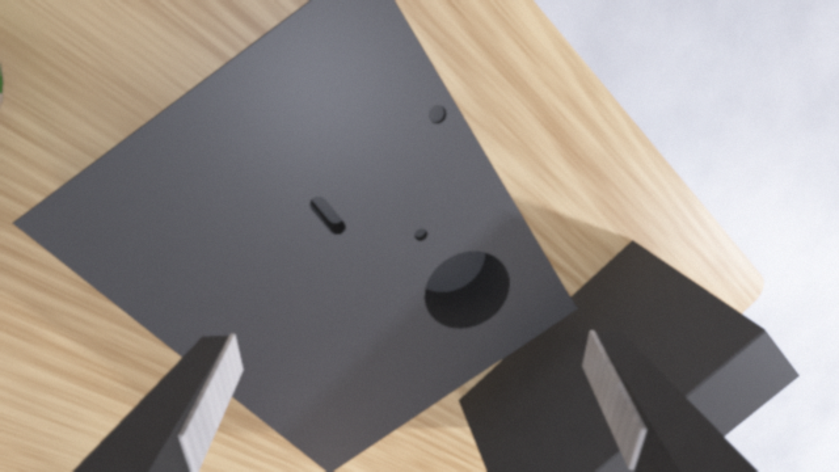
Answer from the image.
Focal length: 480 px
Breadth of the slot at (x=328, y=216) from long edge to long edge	8 millimetres
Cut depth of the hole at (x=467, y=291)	38 millimetres
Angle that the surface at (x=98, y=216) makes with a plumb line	90 degrees
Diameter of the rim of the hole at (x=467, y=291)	45 millimetres
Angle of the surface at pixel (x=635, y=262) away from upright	0 degrees
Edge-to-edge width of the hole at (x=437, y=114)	8 millimetres
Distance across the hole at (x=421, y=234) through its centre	7 millimetres
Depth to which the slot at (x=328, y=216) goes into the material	14 millimetres
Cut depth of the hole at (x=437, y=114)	5 millimetres
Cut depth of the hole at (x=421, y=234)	5 millimetres
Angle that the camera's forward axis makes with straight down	27 degrees
